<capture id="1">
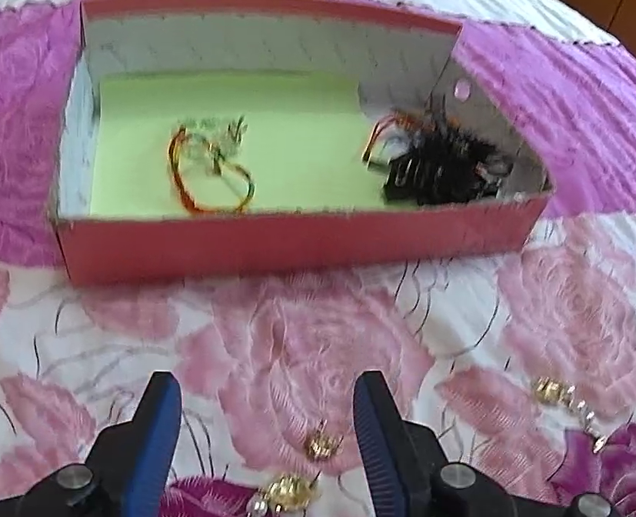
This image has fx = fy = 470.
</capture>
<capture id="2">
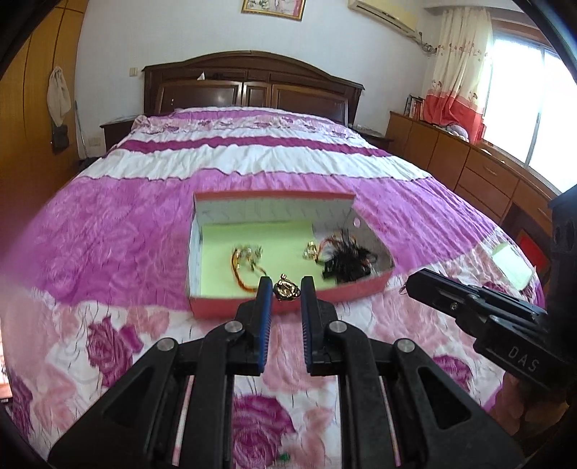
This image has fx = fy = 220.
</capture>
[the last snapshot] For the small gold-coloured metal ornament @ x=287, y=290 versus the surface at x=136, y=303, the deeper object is the surface at x=136, y=303.
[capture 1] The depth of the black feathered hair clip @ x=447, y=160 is 27 centimetres.
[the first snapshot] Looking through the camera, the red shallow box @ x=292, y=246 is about 22 centimetres away.
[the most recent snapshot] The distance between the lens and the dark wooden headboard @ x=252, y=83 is 157 centimetres.
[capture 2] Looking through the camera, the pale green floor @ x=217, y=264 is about 31 centimetres away.
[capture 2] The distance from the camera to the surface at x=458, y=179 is 133 centimetres.
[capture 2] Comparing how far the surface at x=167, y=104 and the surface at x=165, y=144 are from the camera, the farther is the surface at x=167, y=104.
